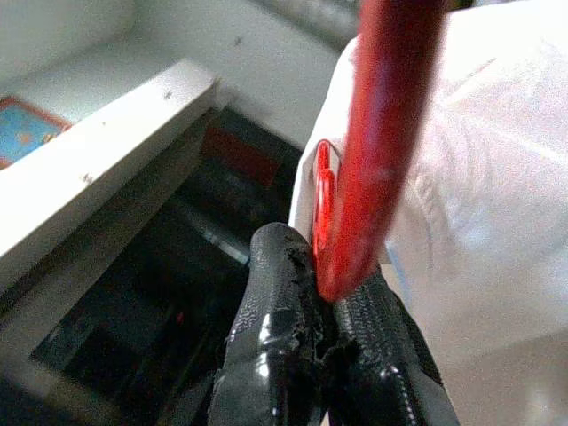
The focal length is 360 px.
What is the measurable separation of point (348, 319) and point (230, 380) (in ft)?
0.07

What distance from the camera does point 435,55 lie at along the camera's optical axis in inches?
2.48

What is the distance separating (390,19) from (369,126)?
19 millimetres

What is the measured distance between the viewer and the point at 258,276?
7.0cm

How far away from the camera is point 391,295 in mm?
67

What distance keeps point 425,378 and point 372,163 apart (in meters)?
0.04

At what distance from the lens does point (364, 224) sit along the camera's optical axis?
0.07 meters

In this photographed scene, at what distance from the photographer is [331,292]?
6.8 centimetres

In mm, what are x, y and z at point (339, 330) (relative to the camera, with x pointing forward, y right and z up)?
(64, 10, -22)

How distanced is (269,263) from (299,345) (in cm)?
1.8

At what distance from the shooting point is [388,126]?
0.07 m

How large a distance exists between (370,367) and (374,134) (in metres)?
0.04

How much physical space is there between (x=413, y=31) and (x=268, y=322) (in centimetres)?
5.4

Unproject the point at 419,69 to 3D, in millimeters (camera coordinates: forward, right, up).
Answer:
(63, 24, 25)

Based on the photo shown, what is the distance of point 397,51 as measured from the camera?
0.206 feet

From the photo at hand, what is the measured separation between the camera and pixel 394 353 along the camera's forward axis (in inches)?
2.24

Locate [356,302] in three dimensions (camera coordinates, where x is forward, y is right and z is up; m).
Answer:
(0.065, 0.013, -0.017)

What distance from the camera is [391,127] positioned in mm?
68
